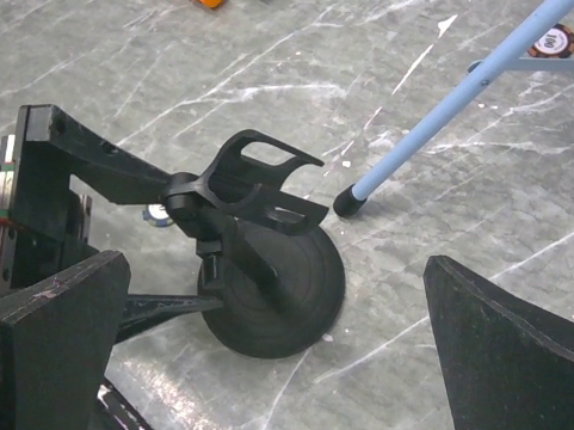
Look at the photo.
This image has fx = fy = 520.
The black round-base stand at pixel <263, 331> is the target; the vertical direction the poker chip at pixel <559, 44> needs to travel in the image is down.
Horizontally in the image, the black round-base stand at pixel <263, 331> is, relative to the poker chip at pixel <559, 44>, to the left.
